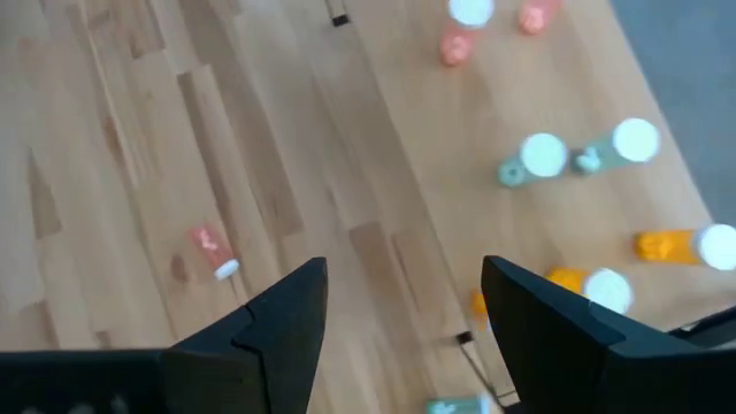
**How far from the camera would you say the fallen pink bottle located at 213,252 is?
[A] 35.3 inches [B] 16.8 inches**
B

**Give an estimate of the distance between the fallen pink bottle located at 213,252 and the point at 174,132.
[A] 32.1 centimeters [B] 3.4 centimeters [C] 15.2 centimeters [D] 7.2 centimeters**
C

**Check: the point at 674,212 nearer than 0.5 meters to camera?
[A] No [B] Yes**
B

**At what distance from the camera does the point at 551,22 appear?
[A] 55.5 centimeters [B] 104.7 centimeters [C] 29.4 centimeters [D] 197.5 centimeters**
C

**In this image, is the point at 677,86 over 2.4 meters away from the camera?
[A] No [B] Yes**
A

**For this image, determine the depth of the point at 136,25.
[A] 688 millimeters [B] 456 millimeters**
B

